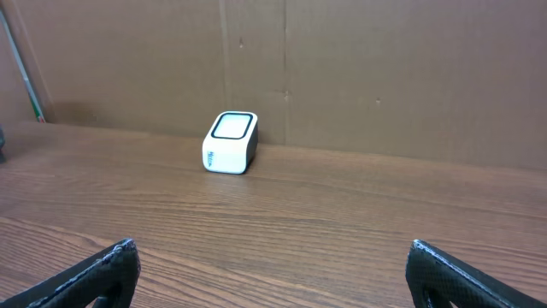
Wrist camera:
Query: Say the depth of point (222,216). Use millimeters. Reply in plain English.
Result: 421 millimetres from the camera.
Query: Say the depth of point (305,281). Use millimeters. Reply in plain English.
Result: 308 millimetres from the camera.
Query: Say the depth of point (218,219). Use millimeters. Reply in plain English.
Result: 413 millimetres from the camera.
Query: Say the depth of point (419,139). Use millimeters. Reply in plain English.
Result: 566 millimetres from the camera.
Query: Say the depth of point (155,119). Use millimeters. Reply in plain English.
Result: 768 millimetres from the camera.
